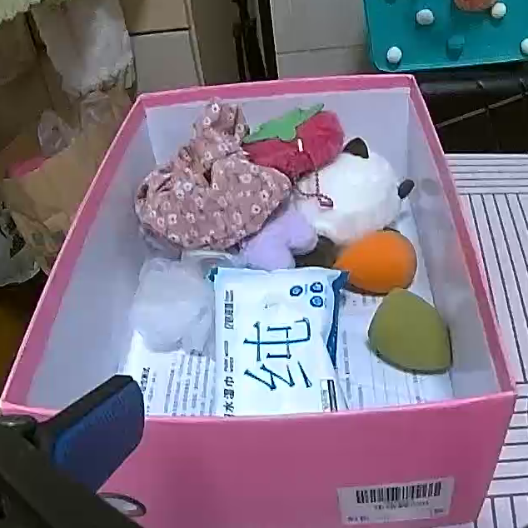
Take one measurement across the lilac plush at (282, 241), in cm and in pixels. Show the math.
True size ≈ 4.6 cm
Edge pixels: (254, 267), (307, 219)
Apparent size = √((307 − 254)² + (267 − 219)²) = 72 px
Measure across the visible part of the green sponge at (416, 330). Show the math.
True size ≈ 4.0 cm
Edge pixels: (399, 367), (430, 304)
Apparent size = √((430 − 399)² + (367 − 304)²) = 70 px
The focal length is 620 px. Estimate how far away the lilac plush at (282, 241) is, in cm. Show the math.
Depth = focal length × true size / apparent size = 620 × 4.6 / 72 = 39.6 cm
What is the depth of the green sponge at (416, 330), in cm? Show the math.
Depth = focal length × true size / apparent size = 620 × 4.0 / 70 = 35.4 cm
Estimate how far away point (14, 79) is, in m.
1.241
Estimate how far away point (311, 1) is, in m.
1.083
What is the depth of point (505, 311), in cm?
39.5
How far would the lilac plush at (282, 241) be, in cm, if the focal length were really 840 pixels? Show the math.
Depth = focal length × true size / apparent size = 840 × 4.6 / 72 = 53.7 cm
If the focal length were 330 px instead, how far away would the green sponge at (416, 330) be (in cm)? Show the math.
Depth = focal length × true size / apparent size = 330 × 4.0 / 70 = 18.9 cm
